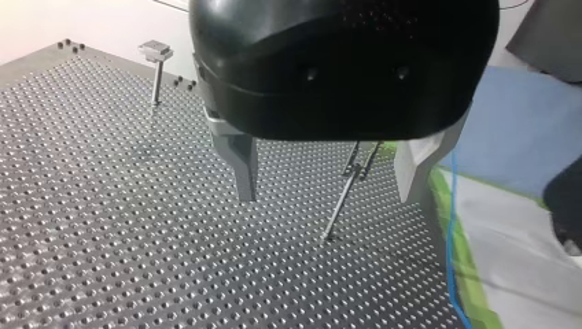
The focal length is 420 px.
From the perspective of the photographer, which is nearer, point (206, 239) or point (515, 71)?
point (206, 239)

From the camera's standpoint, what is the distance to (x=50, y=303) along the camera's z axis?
0.383m

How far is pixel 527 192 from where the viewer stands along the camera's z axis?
1.010 metres

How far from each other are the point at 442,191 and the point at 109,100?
2.131ft

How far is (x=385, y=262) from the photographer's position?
1.930 ft

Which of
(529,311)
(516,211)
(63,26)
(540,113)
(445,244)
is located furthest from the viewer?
(63,26)

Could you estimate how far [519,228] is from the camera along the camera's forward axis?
83.3 centimetres

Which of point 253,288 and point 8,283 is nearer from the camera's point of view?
point 8,283

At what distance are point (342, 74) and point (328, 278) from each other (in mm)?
468

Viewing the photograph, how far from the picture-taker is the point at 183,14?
4.204 feet

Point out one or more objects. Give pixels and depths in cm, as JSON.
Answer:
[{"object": "thin post", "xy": [338, 209], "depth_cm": 57.2}]

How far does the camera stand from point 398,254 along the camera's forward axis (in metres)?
0.615

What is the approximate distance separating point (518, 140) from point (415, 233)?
26.08 inches

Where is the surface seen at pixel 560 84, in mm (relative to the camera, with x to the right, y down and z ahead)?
(814, -287, 1284)

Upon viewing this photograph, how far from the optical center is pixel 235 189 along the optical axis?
0.624 meters

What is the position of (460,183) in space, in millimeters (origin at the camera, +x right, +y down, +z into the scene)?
(358, 12, 909)

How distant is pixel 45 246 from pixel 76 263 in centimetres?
3.8

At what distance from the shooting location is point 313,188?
2.284 feet
